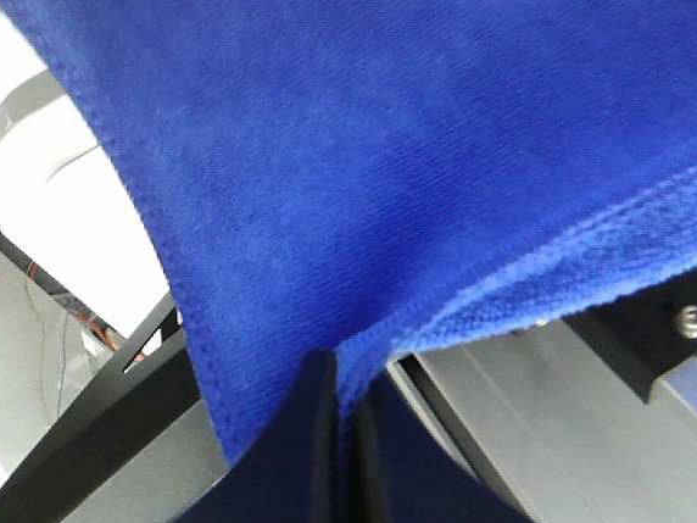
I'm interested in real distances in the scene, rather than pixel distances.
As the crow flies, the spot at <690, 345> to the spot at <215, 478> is 208 millimetres.
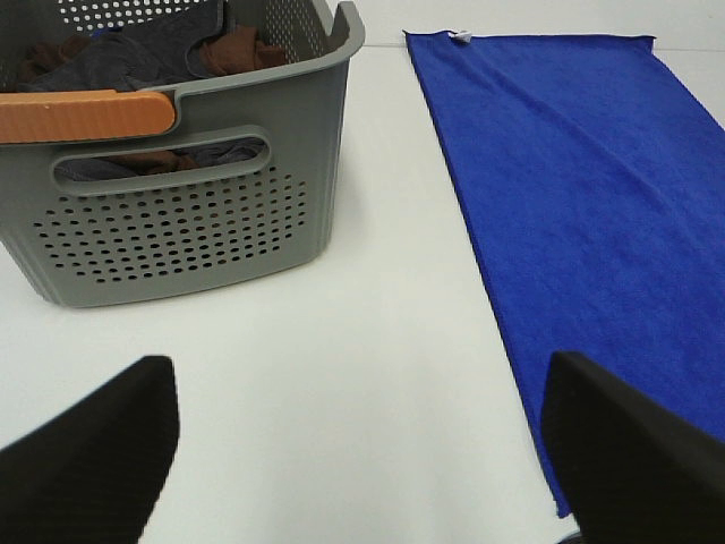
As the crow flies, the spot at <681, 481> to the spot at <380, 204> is 451 millimetres.
